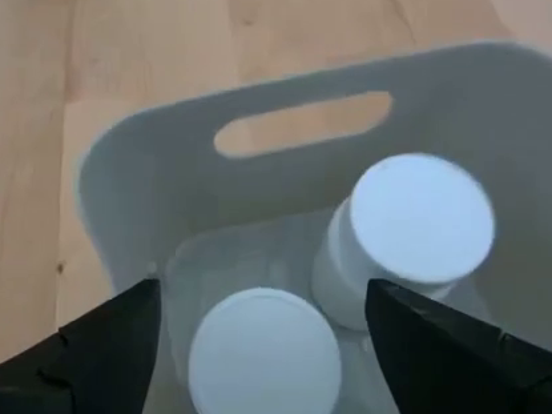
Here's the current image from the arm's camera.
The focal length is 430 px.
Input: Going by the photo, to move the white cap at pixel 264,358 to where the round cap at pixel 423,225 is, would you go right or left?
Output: Right
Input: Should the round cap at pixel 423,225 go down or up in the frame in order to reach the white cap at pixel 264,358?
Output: Down
